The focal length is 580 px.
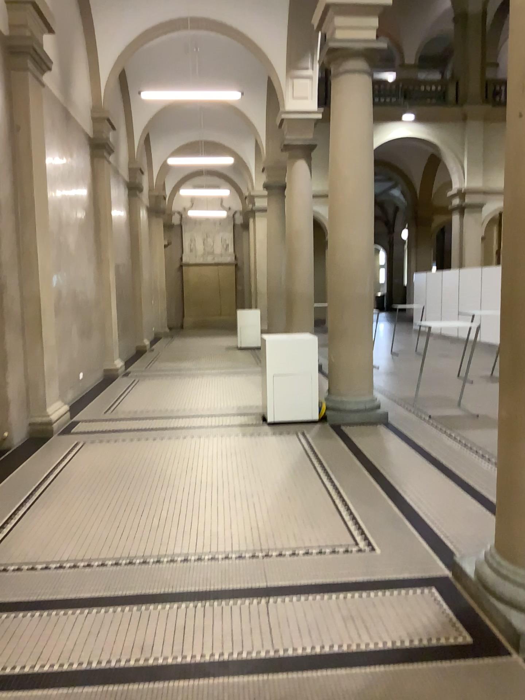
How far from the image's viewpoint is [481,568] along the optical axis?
2.83 metres

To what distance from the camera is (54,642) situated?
2592 millimetres

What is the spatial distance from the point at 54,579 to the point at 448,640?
2035 millimetres

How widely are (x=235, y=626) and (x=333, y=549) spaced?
3.05 ft

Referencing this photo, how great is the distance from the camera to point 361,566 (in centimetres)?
323

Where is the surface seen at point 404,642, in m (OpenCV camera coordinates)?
(0.62, 1.30, 2.52)

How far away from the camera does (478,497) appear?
13.8 ft

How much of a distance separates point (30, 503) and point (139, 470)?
3.09 feet

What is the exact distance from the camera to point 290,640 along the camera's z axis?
2578 millimetres

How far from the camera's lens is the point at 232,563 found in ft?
10.8

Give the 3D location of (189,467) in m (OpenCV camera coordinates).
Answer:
(-0.62, 1.07, 4.96)

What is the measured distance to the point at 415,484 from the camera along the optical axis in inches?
175

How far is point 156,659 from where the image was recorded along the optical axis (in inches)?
96.9

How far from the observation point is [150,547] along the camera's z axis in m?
3.53

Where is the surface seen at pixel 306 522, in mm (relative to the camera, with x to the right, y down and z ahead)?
(295, 1184, 3832)
